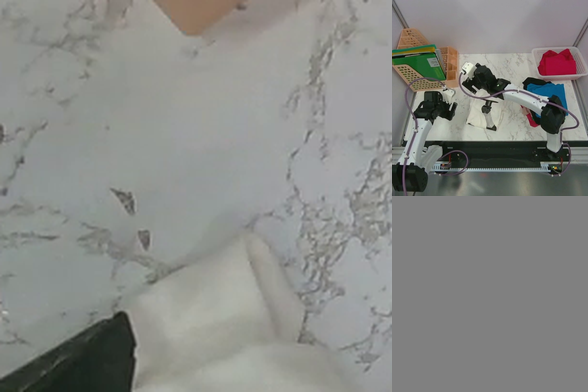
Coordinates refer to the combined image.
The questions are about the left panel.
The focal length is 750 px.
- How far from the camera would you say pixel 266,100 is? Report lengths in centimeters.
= 38.1
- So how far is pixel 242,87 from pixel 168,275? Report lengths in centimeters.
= 10.2
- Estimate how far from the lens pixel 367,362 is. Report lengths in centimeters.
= 35.1
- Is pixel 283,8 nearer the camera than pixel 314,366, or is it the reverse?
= pixel 314,366
